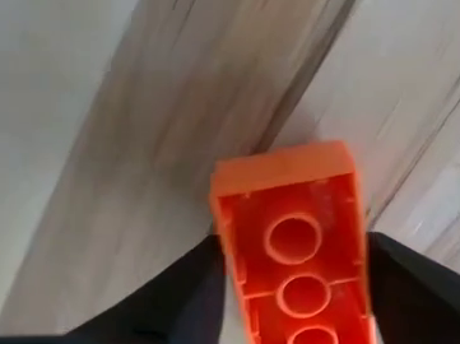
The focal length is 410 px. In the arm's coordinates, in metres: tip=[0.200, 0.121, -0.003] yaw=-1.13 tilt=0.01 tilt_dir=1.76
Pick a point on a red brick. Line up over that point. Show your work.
Red brick: at (294, 283)
Where the gripper would land: (298, 249)
Error right in the image ~ -0.002 m
Error up in the image ~ -0.004 m
Image right, in the arm's axes = (cos(yaw), sin(yaw)) = (cos(-1.13), sin(-1.13)) = (0.427, -0.904)
Image up, in the arm's axes = (-sin(yaw), cos(yaw)) = (0.904, 0.427)
Move = error right * image right + error up * image up = -0.002 * (0.427, -0.904) + (-0.004) * (0.904, 0.427) = (-0.004, 0.000) m
Goal = tip + move = (0.200, 0.121) + (-0.004, 0.000) = (0.196, 0.121) m
Distance to move = sqrt((-0.004)**2 + 0.000**2) = 0.004 m
Lined up already (within 0.02 m)? 0.004 < 0.02, so yes
